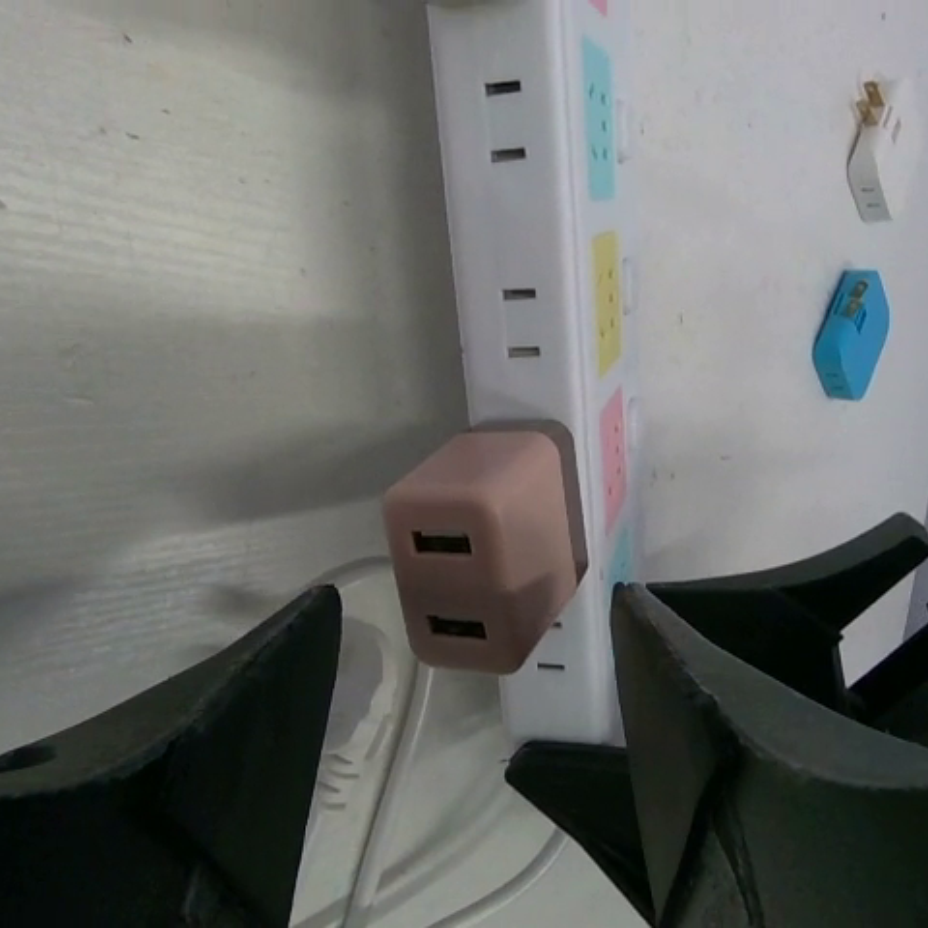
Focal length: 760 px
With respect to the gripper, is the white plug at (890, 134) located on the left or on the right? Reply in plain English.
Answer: To reach the white plug at (890, 134), the hand has to go right.
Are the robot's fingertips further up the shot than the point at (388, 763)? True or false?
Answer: True.
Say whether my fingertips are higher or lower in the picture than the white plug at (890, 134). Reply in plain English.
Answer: The fingertips are lower in the picture.
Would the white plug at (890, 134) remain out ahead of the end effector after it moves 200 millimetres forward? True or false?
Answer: true
